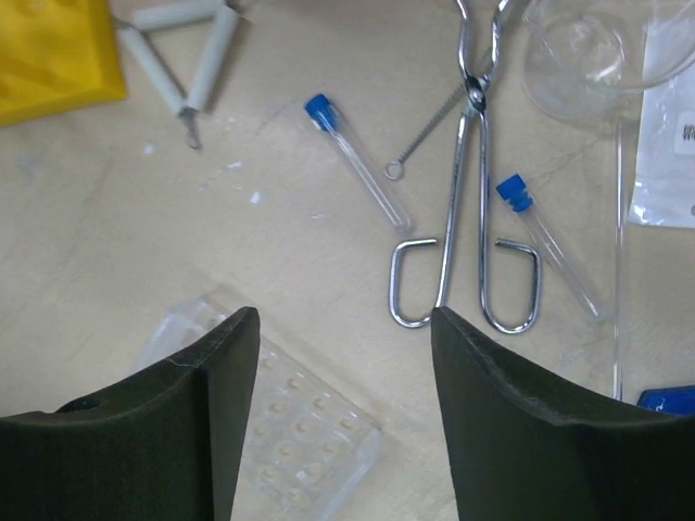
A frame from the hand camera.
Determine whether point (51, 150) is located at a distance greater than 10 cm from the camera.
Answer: yes
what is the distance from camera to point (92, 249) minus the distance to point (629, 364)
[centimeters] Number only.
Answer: 5.2
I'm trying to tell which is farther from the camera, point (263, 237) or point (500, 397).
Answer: point (263, 237)
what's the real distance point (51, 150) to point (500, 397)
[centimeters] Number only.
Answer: 30.6
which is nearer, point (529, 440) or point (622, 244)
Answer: point (529, 440)
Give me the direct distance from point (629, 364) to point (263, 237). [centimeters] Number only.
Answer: 20.4
